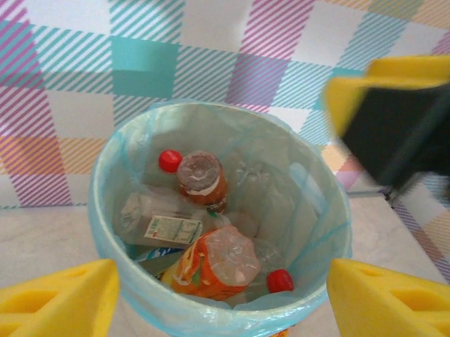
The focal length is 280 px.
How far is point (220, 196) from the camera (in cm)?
37.2
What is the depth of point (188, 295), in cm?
20.8
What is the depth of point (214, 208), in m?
0.38
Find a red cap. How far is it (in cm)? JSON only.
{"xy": [280, 281], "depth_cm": 30.6}
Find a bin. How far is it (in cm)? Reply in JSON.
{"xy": [306, 210], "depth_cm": 35.6}
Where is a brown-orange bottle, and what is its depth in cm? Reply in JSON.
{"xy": [200, 175], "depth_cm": 34.2}
